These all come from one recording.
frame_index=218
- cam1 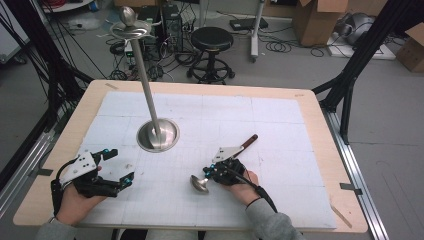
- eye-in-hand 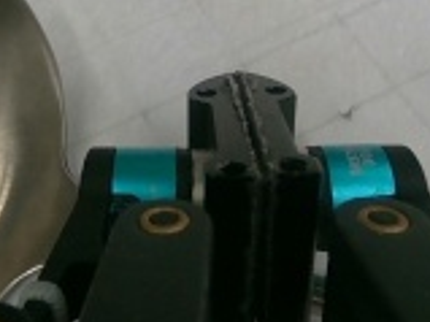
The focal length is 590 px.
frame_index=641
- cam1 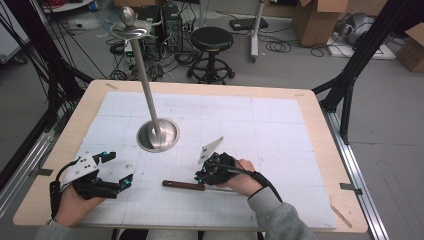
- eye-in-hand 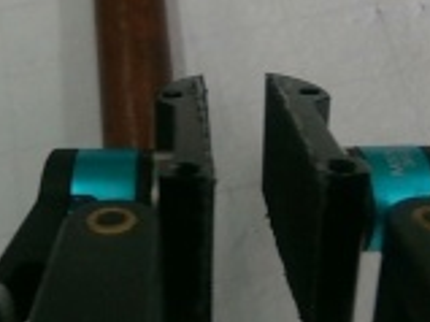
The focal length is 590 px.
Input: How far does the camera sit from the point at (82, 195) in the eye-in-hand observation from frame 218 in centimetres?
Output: 8.0 cm
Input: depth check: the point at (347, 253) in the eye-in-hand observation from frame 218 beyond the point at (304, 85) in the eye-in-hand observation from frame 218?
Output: No
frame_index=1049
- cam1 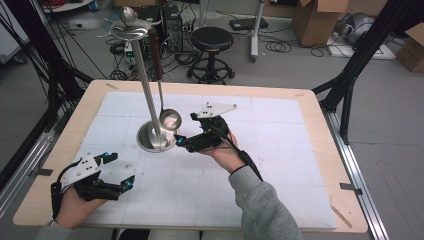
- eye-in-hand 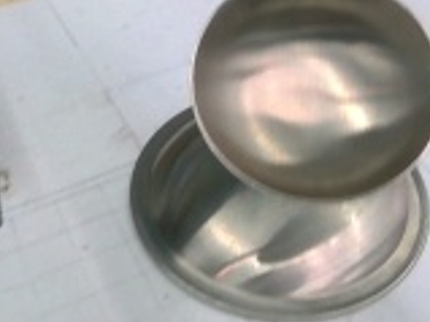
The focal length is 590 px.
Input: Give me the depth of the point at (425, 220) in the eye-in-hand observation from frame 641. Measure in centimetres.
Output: 7.0 cm
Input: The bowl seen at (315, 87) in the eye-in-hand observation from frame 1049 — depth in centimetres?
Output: 16.5 cm
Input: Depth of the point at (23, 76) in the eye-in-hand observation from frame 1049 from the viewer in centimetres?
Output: 36.9 cm
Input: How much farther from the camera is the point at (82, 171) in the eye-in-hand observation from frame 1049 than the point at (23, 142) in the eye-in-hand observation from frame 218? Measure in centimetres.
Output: 21.4 cm
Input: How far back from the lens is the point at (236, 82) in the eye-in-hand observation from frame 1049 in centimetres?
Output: 16.6 cm
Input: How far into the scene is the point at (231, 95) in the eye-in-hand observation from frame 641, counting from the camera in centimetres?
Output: 14.2 cm
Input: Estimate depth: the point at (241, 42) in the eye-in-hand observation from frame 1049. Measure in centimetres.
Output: 16.8 cm
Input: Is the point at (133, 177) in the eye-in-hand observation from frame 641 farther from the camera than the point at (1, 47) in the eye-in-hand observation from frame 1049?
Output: No
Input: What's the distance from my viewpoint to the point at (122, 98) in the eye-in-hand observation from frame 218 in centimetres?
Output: 11.8 cm
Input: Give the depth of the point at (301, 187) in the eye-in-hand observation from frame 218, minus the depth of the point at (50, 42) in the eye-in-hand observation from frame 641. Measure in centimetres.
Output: -7.2 cm
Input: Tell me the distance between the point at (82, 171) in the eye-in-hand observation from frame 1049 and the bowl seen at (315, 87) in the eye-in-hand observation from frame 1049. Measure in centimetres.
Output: 17.9 cm
